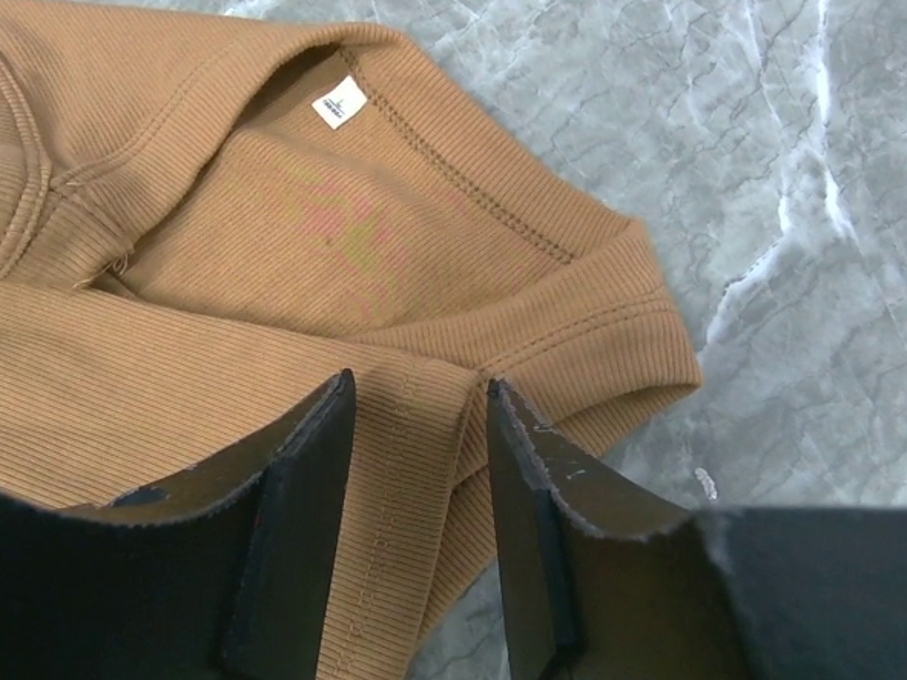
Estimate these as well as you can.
Toward the small white label: must the tan fabric at pixel (181, 249) shift left or right in the frame? right
If you start at the small white label and move toward the tan fabric at pixel (181, 249) in the picture, do you go down or up? down
